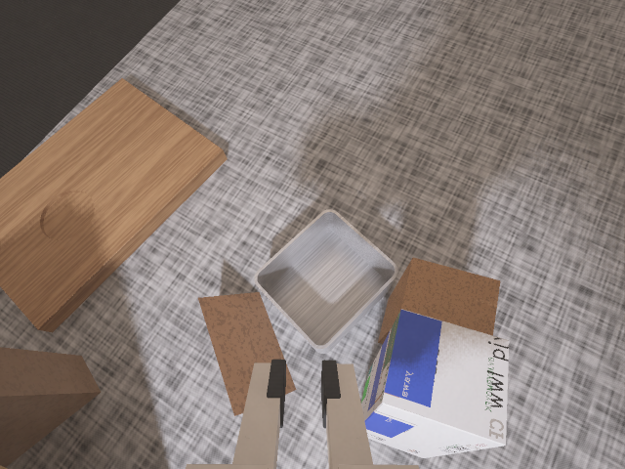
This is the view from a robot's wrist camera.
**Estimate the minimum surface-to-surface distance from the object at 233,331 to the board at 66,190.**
about 0.097 m

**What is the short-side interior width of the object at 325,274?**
about 0.070 m

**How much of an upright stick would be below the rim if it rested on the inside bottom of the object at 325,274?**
about 0.041 m

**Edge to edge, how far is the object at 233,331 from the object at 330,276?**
about 0.004 m

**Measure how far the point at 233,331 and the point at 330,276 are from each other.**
about 0.090 m

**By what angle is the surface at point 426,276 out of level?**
about 0°

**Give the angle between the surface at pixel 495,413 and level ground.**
about 12°

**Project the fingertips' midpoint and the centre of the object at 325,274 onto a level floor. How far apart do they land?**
about 0.070 m

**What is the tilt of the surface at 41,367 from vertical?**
about 0°

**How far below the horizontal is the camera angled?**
about 68°

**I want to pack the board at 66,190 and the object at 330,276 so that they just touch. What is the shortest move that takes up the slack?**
about 0.116 m

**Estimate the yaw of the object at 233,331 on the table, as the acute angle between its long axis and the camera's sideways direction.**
about 67°

